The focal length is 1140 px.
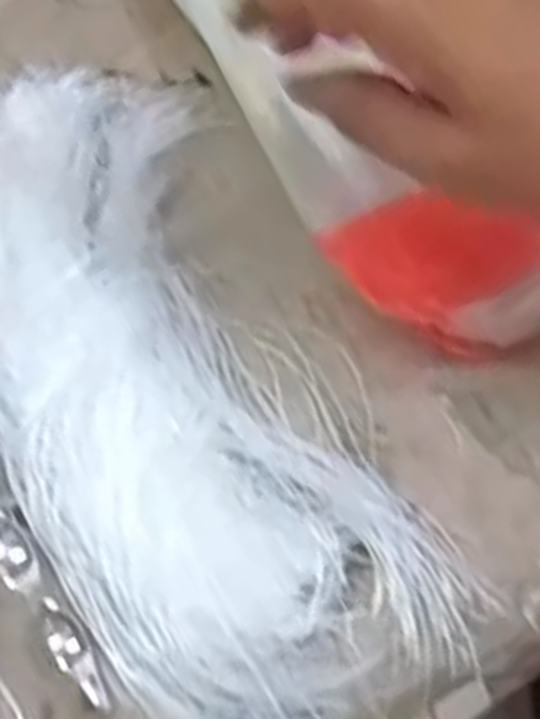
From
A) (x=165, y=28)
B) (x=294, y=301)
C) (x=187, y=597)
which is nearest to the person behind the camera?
(x=187, y=597)

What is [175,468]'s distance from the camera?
391 mm

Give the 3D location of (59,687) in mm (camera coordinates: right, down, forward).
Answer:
(-65, 101, 381)

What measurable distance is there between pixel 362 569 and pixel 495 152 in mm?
151

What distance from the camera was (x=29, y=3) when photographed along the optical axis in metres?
0.482

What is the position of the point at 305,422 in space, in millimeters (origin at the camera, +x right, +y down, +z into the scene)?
(13, 21, 400)

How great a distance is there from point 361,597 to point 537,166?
155mm

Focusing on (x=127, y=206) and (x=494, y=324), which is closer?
(x=494, y=324)

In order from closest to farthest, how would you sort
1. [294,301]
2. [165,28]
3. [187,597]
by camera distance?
[187,597], [294,301], [165,28]

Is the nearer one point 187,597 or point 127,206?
point 187,597

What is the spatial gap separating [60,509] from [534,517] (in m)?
0.157

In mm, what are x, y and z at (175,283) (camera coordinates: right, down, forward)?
(-34, -28, 423)

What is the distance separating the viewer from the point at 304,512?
1.267 feet

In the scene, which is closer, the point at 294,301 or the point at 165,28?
the point at 294,301

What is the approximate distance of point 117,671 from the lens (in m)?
0.380

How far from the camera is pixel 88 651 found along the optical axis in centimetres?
38.0

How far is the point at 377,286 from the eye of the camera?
38.5 centimetres

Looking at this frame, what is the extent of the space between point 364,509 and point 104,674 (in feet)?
0.313

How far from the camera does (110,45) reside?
471mm

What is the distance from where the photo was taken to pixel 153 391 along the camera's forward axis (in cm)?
40.3

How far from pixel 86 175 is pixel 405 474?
0.165 meters

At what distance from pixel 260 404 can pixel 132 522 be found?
0.057m

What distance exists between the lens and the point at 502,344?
0.388 meters
